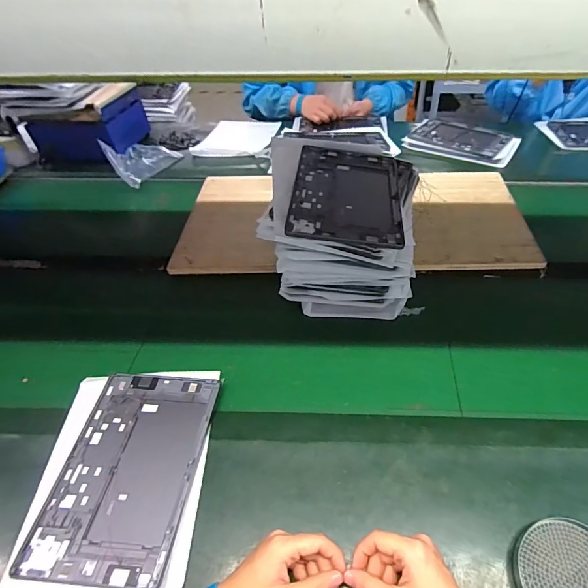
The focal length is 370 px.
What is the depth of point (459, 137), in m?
1.07
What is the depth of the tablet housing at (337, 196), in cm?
60.2
